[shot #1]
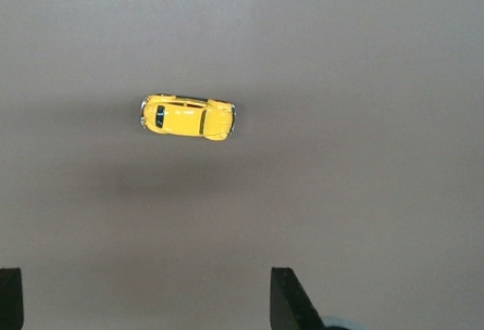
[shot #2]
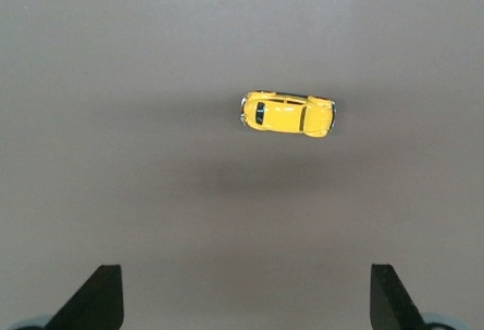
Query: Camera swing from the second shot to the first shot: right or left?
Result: right
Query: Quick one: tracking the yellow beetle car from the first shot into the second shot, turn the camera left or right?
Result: right
